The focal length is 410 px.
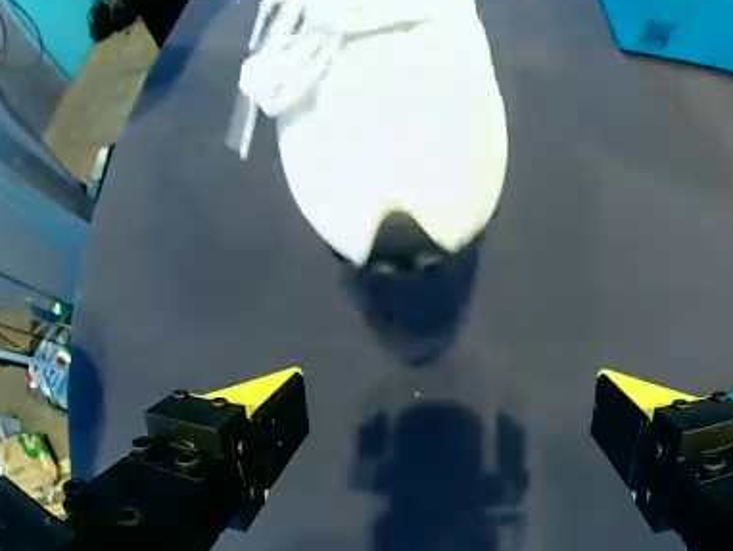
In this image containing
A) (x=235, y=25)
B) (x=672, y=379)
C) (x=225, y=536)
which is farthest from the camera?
(x=235, y=25)

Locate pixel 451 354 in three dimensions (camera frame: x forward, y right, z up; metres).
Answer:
(0.312, 0.066, -0.063)

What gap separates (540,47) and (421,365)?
370mm

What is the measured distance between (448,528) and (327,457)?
11.2 centimetres

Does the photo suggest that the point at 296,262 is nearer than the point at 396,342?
No

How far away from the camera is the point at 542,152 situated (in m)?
0.34

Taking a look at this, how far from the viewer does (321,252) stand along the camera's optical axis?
0.35 metres

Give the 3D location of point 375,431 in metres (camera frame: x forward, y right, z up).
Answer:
(0.307, 0.003, -0.124)

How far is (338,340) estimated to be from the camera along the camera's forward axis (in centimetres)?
33.1

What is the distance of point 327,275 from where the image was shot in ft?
1.14

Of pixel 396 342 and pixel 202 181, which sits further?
pixel 202 181

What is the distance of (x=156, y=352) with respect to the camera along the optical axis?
1.174 feet

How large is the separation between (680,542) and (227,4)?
0.86 m

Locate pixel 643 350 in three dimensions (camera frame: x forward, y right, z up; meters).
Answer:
(0.280, 0.228, -0.071)

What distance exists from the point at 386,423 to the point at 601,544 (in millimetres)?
214

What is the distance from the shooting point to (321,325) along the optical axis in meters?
0.34

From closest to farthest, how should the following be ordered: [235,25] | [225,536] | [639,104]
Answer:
[225,536] < [639,104] < [235,25]

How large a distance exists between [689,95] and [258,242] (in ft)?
1.68

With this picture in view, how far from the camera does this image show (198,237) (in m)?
0.38

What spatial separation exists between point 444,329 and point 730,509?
0.28 metres

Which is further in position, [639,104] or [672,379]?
[639,104]

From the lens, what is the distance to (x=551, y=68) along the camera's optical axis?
14.44 inches

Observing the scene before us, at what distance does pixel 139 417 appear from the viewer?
1.128 feet
